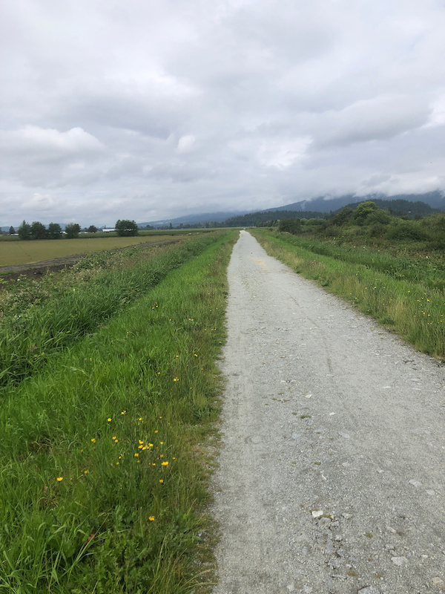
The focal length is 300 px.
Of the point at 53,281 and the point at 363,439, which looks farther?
the point at 53,281

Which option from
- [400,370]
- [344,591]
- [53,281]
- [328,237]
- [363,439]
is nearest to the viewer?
[344,591]

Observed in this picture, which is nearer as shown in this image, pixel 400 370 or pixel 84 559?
pixel 84 559

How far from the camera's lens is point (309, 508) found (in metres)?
2.45

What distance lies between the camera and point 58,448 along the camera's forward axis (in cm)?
312

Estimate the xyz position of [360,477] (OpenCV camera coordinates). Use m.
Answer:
(1.26, 1.64, 2.72)

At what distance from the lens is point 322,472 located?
2.83 m

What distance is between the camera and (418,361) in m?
5.05

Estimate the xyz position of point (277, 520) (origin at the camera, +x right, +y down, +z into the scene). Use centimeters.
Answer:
(43, 177, 236)

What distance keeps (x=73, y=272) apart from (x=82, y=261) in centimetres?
584

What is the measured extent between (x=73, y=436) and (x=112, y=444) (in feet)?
2.04

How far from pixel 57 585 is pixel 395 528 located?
7.63 ft

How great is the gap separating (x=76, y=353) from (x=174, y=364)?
83.0 inches

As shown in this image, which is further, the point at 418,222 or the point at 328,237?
the point at 328,237

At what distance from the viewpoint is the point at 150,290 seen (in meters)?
12.3

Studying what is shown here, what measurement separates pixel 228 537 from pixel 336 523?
84 cm

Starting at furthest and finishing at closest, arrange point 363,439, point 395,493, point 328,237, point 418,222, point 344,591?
point 328,237 → point 418,222 → point 363,439 → point 395,493 → point 344,591

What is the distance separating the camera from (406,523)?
2.25 m

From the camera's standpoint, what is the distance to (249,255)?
2473 centimetres

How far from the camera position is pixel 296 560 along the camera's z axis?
2.04 meters

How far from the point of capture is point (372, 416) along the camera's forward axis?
3.61 meters

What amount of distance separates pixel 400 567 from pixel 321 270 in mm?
12259

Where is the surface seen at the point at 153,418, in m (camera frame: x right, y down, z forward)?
(-0.81, 1.42, 3.50)
